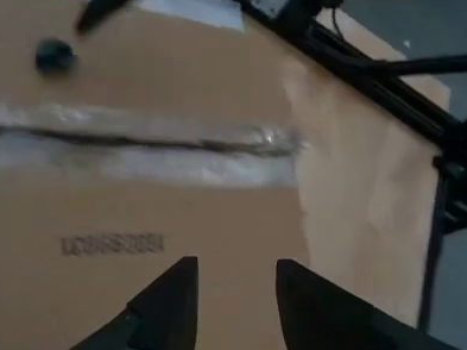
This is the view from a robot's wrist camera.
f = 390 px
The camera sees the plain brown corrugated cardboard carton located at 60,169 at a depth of 258 mm.
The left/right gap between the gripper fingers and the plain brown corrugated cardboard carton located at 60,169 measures 108 mm to the left.
